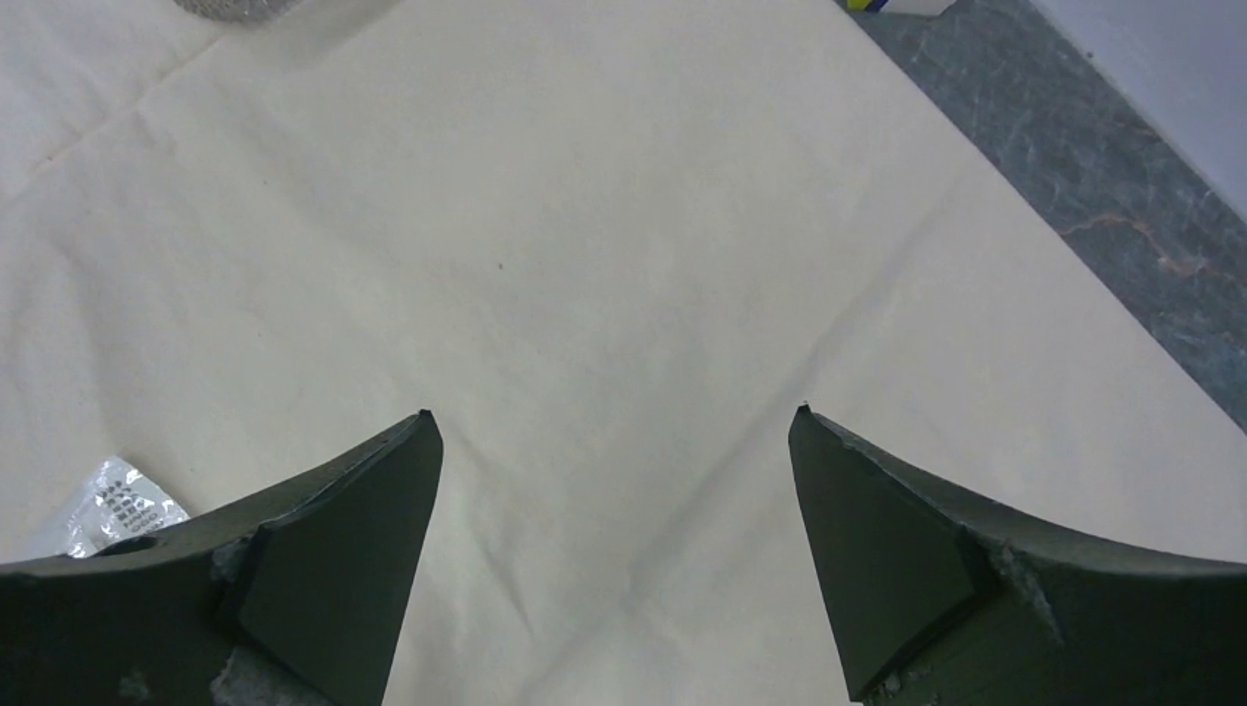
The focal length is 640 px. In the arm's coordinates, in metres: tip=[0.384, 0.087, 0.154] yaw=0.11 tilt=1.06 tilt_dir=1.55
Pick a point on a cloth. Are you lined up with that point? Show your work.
Cloth: at (594, 224)
Where the gripper would land if lowered straight down: (548, 441)
Error right in the image ~ 0.020 m
Error up in the image ~ 0.101 m
Image right, in the arm's axes = (cos(yaw), sin(yaw)) = (cos(0.11), sin(0.11)) = (0.994, 0.110)
Image up, in the arm's axes = (-sin(yaw), cos(yaw)) = (-0.110, 0.994)
Move = error right * image right + error up * image up = 0.020 * (0.994, 0.110) + 0.101 * (-0.110, 0.994) = (0.009, 0.103) m
Goal = tip + move = (0.384, 0.087) + (0.009, 0.103) = (0.393, 0.190) m
Length of the move = sqrt(0.009**2 + 0.103**2) = 0.103 m
Lined up (within 0.02 m)? 0.103 >= 0.02, so no
